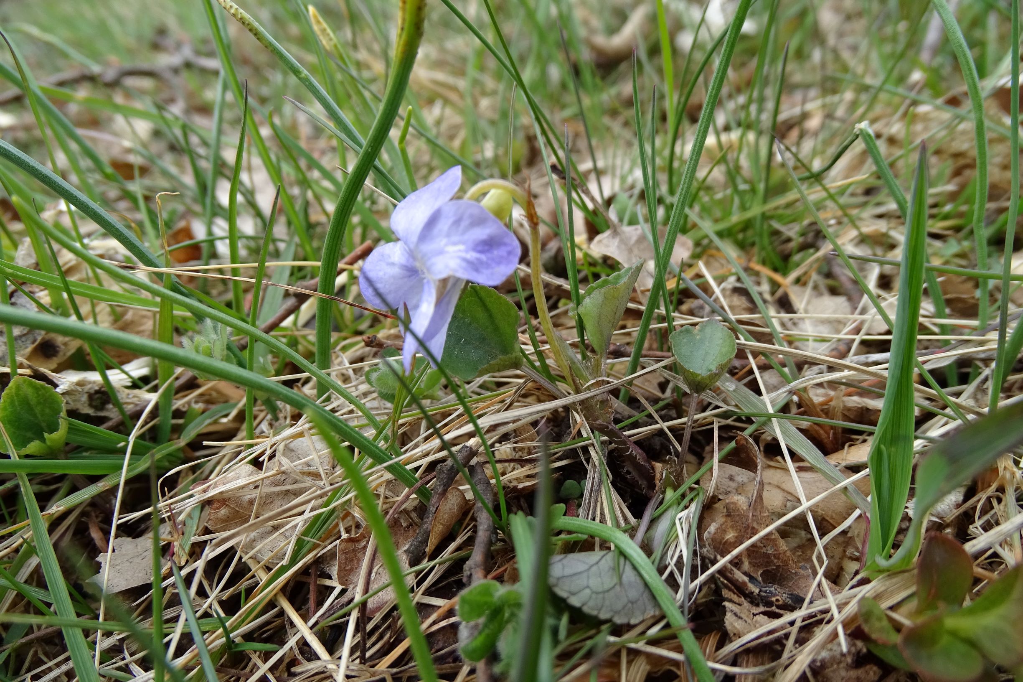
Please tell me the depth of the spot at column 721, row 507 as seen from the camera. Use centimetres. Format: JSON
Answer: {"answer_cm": 8.9}
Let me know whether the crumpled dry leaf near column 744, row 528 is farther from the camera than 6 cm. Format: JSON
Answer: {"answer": true}
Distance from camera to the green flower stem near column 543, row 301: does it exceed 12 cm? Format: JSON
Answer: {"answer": false}
